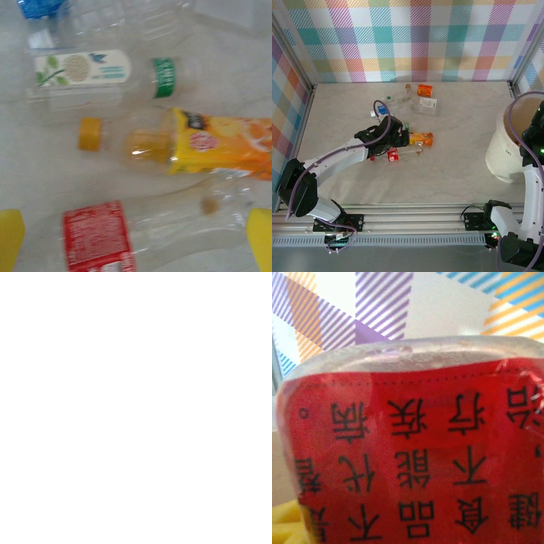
Question: In your own frame, how far and which ways do you need to move to touch the red label bearing black characters @ <423, 453>? Report lengths in centimeters.
Answer: The move that takes the tool tip to the red label bearing black characters @ <423, 453>, in its own frame, is 0.5 centimetres to the left, 3.9 centimetres up and 2.4 centimetres back.

